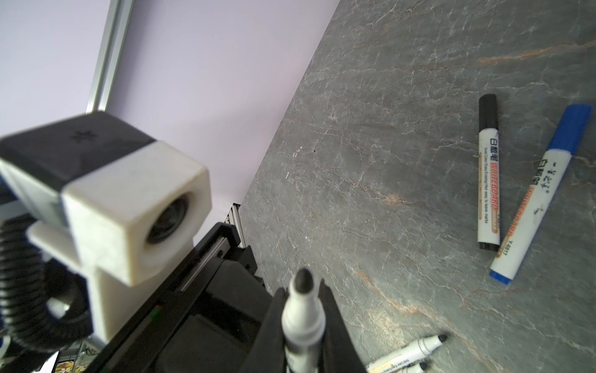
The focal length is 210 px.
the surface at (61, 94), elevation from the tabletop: 0.44 m.
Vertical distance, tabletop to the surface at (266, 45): 0.11 m.
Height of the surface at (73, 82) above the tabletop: 0.42 m.
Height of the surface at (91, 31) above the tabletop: 0.41 m.
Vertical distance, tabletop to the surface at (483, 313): 0.00 m.
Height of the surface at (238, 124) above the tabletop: 0.09 m.
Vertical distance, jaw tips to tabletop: 0.18 m.
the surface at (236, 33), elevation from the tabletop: 0.18 m.
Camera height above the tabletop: 0.25 m.
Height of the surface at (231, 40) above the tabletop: 0.18 m.
